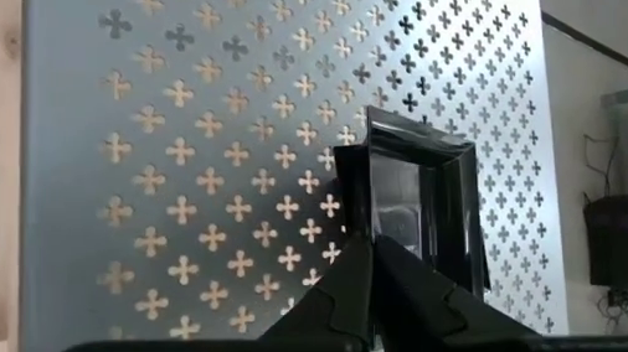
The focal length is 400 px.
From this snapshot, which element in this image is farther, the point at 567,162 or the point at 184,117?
the point at 567,162

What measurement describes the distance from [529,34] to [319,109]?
0.145 meters

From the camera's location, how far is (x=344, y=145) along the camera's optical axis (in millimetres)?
138

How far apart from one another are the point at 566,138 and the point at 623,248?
622 millimetres

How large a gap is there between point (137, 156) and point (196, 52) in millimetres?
34

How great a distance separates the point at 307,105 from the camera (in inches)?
5.33

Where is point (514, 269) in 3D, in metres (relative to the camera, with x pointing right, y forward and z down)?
(0.095, 0.185, 0.044)

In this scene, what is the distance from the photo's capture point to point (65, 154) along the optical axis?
0.099m

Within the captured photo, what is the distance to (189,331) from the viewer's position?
0.108 metres

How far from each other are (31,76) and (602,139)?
9.077ft

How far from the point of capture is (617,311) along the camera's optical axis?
6.912 ft

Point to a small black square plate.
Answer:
[425, 203]

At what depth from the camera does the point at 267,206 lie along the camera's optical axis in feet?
0.408

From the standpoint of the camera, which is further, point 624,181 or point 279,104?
point 624,181

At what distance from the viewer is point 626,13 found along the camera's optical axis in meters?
2.577

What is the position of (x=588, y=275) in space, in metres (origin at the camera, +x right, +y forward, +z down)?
(1.442, 2.000, 0.523)

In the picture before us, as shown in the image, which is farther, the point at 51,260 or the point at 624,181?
the point at 624,181

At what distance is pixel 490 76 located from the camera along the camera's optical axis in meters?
0.191
